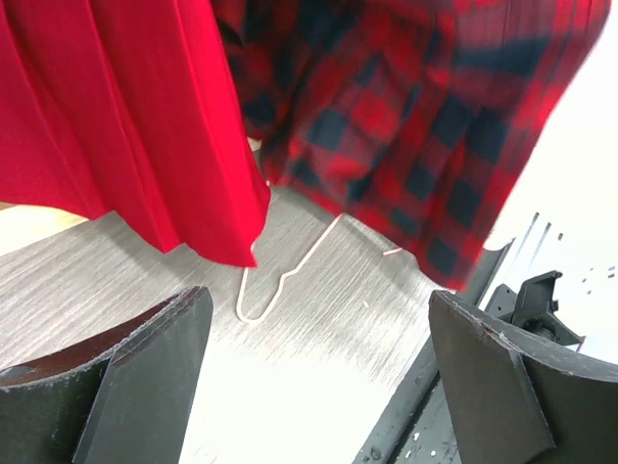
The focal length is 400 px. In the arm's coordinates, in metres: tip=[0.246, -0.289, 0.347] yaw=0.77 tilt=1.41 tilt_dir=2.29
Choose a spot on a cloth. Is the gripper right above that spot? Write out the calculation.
Cloth: pixel (121, 120)
Spot straight below the gripper: (217, 414)
Offset right in the image ≈ -0.112 m
Offset up in the image ≈ 0.157 m
Image right, in the arm's axes = (cos(yaw), sin(yaw)) = (cos(0.77), sin(0.77)) = (0.718, 0.696)
Image up, in the arm's axes = (-sin(yaw), cos(yaw)) = (-0.696, 0.718)
Move = offset right × image right + offset up × image up = -0.112 × (0.718, 0.696) + 0.157 × (-0.696, 0.718) = (-0.190, 0.035) m
New position = tip + move = (0.246, -0.289) + (-0.190, 0.035) = (0.056, -0.254) m
Length of the move = √((-0.190)² + 0.035²) = 0.193 m
Lined up (within 0.02 m)? 0.193 ≥ 0.02, so no
